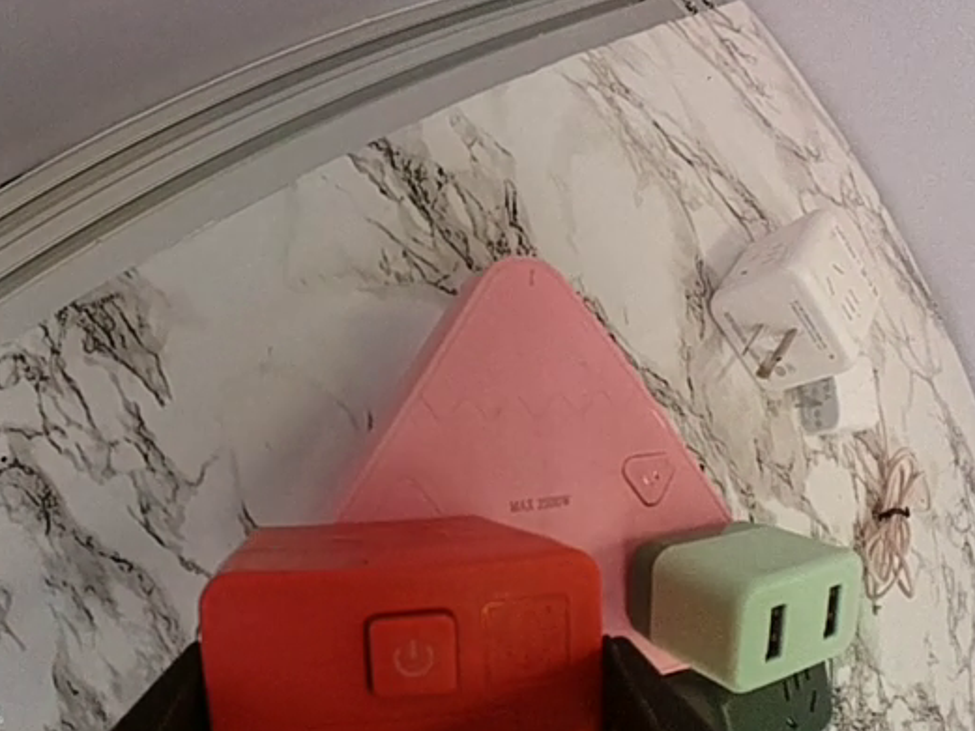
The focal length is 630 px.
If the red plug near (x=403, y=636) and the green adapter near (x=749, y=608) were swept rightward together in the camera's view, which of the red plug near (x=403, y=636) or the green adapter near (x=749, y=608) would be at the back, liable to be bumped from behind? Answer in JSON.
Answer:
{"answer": "the red plug"}
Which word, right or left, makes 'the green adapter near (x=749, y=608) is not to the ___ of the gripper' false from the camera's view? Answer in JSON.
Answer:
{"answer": "right"}
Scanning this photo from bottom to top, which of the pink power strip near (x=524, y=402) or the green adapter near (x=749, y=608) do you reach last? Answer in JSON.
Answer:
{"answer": "the pink power strip"}
